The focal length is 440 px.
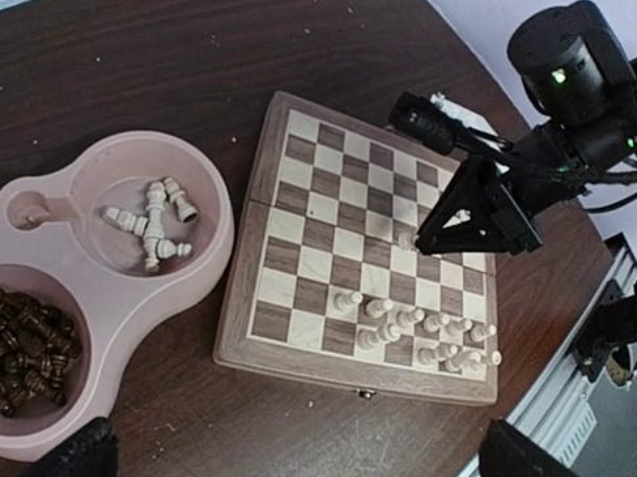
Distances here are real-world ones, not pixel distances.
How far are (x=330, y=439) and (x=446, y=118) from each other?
279 millimetres

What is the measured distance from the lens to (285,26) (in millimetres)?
542

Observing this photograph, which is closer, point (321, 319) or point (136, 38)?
point (321, 319)

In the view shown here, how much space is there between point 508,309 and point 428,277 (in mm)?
146

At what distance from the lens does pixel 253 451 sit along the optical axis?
0.329 meters

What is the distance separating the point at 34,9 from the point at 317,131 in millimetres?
375

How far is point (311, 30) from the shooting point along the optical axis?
55.7 centimetres

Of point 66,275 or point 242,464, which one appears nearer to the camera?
point 66,275

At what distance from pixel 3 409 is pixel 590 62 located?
45.9 cm

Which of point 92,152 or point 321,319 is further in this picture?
point 321,319

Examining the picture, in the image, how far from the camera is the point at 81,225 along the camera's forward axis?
32.2cm

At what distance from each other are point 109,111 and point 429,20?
57.5 cm

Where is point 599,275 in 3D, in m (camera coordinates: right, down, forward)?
(0.457, 0.063, 0.618)

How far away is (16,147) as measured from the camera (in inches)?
13.33

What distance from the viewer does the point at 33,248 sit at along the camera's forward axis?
0.271m

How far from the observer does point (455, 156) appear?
54.0cm

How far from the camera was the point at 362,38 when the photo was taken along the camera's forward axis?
1.955 feet

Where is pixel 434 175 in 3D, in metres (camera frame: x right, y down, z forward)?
(0.136, -0.072, 0.499)

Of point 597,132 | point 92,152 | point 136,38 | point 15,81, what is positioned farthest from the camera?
point 136,38

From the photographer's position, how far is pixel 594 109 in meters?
0.237

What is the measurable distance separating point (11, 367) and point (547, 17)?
43.4cm

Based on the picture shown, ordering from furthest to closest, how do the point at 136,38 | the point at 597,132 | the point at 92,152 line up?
the point at 136,38 → the point at 92,152 → the point at 597,132

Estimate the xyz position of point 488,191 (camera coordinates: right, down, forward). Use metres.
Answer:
(0.118, -0.032, 0.290)
